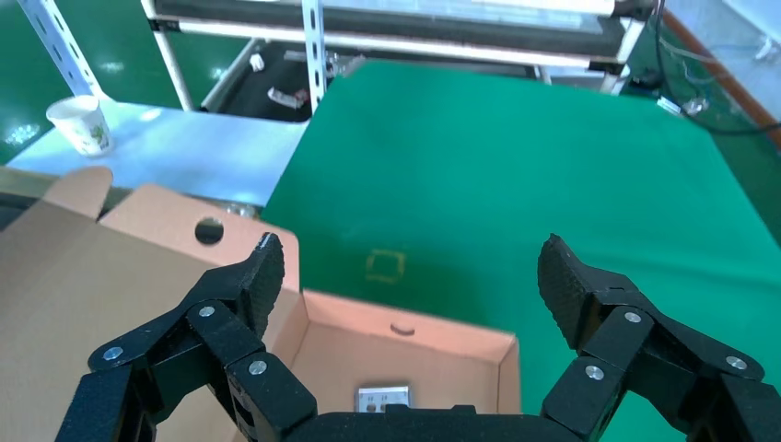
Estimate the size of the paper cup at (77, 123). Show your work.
Physical size ≈ 10.1 cm
Edge pixels: (69, 98), (89, 155)
Size in the image = √((89 − 69)² + (155 − 98)²) = 60 px
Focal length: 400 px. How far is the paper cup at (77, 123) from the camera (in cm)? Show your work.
Depth = focal length × physical size / size in the image = 400 × 10.1 / 60 = 67.3 cm
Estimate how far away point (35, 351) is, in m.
0.269
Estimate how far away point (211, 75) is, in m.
1.979
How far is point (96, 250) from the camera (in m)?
0.319
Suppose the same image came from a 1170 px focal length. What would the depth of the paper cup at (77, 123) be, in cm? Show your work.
Depth = focal length × physical size / size in the image = 1170 × 10.1 / 60 = 196.9 cm
